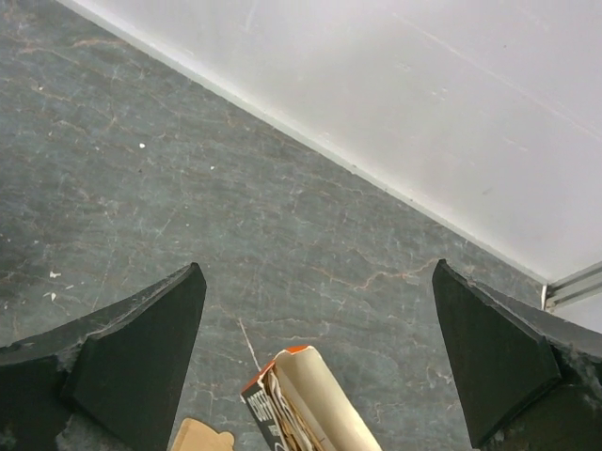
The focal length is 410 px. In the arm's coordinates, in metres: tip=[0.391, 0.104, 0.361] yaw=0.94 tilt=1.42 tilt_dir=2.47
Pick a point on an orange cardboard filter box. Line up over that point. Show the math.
Orange cardboard filter box: at (302, 405)
Where the gripper would land: (225, 398)
Gap right in the picture ≈ 0.058 m
Gap up in the picture ≈ -0.017 m
Picture right, in the arm's axes = (cos(yaw), sin(yaw)) = (cos(0.94), sin(0.94)) = (0.590, 0.808)
Picture up, in the arm's axes = (-sin(yaw), cos(yaw)) = (-0.808, 0.590)
Move = gap right · picture right + gap up · picture up = 0.058 · (0.590, 0.808) + (-0.017) · (-0.808, 0.590) = (0.048, 0.037) m
New position = tip + move = (0.391, 0.104) + (0.048, 0.037) = (0.439, 0.141) m
Distance to move = √(0.048² + 0.037²) = 0.061 m
Lined up before moving (within 0.02 m)? 0.061 ≥ 0.02, so no
